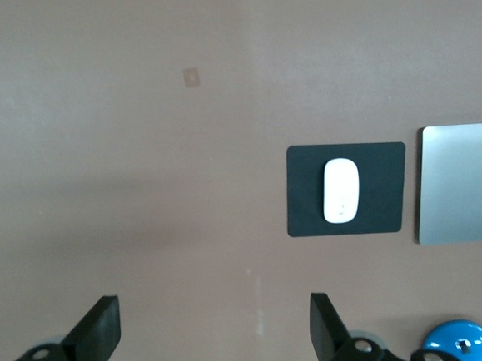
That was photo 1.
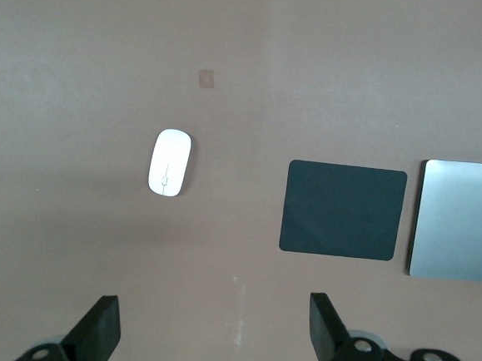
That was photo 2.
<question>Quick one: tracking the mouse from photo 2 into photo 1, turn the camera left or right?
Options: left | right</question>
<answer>right</answer>
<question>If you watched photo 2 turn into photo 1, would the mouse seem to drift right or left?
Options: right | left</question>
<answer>right</answer>
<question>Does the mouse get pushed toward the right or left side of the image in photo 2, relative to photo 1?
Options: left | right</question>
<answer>left</answer>
